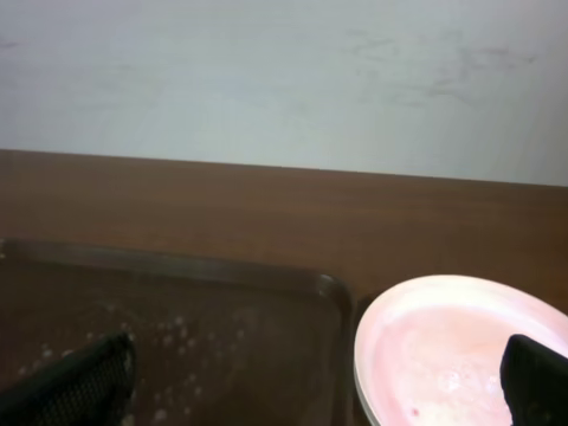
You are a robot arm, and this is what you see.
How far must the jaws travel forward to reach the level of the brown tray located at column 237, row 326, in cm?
18.3 centimetres
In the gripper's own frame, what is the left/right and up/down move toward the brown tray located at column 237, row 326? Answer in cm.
6.8 centimetres to the left, 15.2 centimetres down
